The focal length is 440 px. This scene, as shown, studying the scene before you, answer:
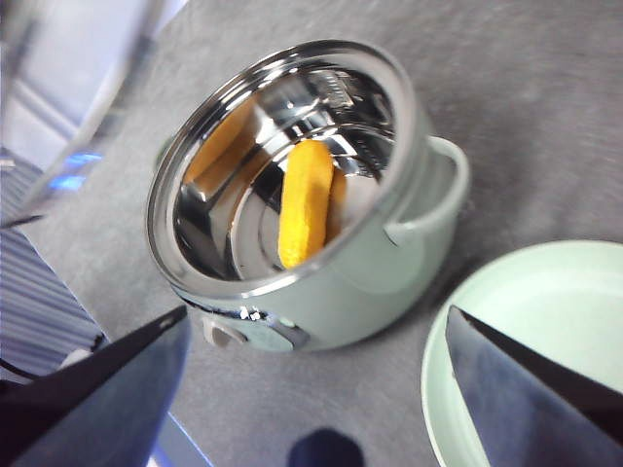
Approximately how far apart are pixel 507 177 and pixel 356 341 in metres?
0.196

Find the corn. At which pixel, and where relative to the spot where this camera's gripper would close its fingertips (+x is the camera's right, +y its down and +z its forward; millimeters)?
[304,203], offset (-13, -50, 235)

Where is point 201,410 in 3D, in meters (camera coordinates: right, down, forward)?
(-0.113, 0.171, 0.423)

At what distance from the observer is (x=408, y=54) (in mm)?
525

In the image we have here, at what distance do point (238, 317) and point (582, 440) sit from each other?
9.94 inches

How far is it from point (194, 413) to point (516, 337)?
301 millimetres

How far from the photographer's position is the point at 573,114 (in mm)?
387

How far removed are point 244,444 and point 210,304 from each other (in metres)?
0.162

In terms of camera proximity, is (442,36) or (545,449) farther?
(442,36)

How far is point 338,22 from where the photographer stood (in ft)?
2.072

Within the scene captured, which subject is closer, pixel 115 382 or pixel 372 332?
pixel 115 382

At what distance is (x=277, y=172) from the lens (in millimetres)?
438

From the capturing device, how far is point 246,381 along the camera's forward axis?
41.5cm

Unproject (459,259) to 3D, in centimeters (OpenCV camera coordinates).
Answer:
(11.9, 2.3, 37.3)

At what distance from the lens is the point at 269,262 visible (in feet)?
1.346

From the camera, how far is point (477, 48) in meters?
0.478

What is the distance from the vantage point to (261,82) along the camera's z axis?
1.279ft

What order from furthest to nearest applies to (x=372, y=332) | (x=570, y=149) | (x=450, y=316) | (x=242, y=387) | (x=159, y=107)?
1. (x=159, y=107)
2. (x=242, y=387)
3. (x=570, y=149)
4. (x=372, y=332)
5. (x=450, y=316)
